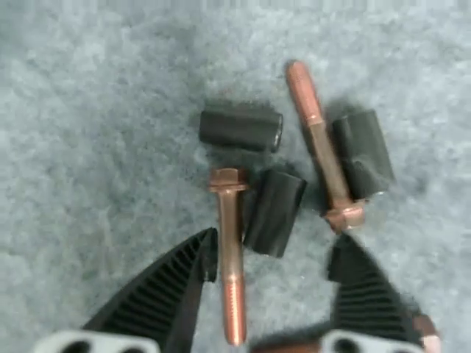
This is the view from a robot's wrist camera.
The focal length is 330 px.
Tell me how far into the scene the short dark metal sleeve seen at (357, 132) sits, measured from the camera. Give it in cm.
13 cm or so.
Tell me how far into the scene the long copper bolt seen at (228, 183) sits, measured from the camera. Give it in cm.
14 cm or so.
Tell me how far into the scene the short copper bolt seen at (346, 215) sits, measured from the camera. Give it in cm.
13 cm or so.
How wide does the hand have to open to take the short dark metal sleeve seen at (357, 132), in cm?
Roughly 2 cm.
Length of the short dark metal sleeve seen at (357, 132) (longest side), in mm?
I'd guess 32 mm.
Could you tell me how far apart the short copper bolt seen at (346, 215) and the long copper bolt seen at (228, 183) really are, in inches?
About 2 in.
